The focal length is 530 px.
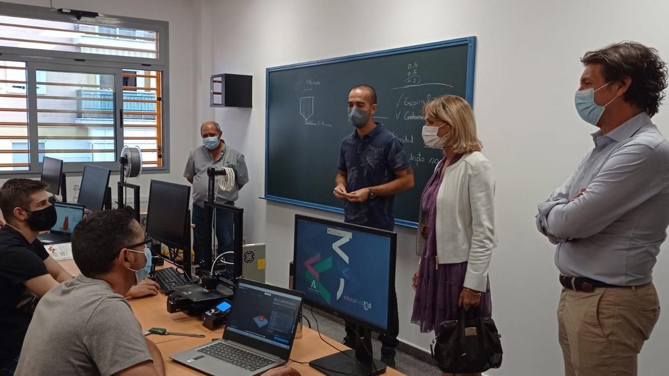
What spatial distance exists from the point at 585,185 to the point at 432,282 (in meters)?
0.79

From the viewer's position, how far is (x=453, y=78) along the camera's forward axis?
3229 millimetres

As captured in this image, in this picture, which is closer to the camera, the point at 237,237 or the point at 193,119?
the point at 237,237

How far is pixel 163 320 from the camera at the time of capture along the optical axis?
2189mm

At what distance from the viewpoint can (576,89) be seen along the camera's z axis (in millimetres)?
2615

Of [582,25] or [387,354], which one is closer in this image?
[582,25]

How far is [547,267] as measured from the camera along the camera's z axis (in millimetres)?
2803

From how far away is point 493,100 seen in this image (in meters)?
3.04

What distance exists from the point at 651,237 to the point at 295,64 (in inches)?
134

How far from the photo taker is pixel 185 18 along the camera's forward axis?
242 inches

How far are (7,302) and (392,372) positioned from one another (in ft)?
5.19

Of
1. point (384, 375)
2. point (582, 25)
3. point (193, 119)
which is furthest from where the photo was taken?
point (193, 119)

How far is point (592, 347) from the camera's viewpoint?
1775 mm

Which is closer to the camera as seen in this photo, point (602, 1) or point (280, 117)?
point (602, 1)

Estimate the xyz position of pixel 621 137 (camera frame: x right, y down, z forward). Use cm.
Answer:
(98, -17, 181)

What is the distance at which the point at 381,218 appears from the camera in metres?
3.25

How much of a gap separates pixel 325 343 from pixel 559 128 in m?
1.67

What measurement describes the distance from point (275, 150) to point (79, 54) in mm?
2521

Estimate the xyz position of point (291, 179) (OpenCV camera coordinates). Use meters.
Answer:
(-0.38, -0.08, 4.69)

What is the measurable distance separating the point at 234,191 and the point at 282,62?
1277 mm

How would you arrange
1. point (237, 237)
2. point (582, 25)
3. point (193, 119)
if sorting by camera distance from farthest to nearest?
point (193, 119) → point (582, 25) → point (237, 237)

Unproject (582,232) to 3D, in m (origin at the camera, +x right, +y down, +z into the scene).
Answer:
(0.84, 0.15, 1.80)

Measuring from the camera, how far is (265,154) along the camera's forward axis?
5.03 m
